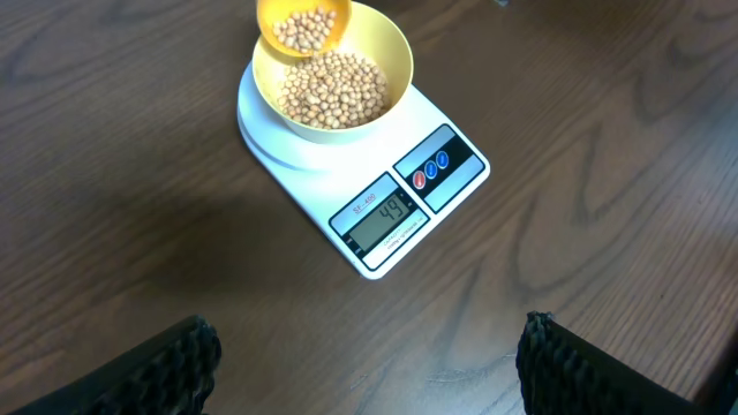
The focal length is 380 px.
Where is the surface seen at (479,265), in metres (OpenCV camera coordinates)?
(0.093, 0.051, 0.326)

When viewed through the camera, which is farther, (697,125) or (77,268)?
(697,125)

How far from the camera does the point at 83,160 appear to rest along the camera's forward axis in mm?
328

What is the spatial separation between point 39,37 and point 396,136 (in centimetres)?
36.6

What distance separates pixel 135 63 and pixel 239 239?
212 mm

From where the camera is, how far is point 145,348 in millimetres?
73

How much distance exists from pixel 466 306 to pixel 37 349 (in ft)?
1.090

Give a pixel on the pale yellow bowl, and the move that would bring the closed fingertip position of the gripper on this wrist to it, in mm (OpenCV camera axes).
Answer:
(386, 52), offset (13, -163, 218)

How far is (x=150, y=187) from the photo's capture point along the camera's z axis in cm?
32.5

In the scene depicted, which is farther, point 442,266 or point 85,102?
point 85,102

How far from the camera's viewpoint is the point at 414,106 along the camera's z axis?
345 millimetres

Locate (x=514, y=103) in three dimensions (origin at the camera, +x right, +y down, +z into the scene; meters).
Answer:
(0.146, -0.107, 0.385)

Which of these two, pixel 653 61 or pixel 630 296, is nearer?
pixel 630 296

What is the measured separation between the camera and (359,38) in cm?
32.1

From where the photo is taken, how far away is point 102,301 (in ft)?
0.957

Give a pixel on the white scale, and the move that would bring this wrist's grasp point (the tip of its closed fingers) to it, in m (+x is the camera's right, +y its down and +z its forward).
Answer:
[429, 197], offset (0.050, -0.042, 0.228)

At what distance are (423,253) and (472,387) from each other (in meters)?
0.113

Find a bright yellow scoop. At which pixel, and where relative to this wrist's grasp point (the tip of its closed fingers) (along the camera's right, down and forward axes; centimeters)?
[302,27], offset (-5.5, -17.7, 20.2)

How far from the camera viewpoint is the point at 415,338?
0.989ft

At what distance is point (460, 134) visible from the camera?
342 mm
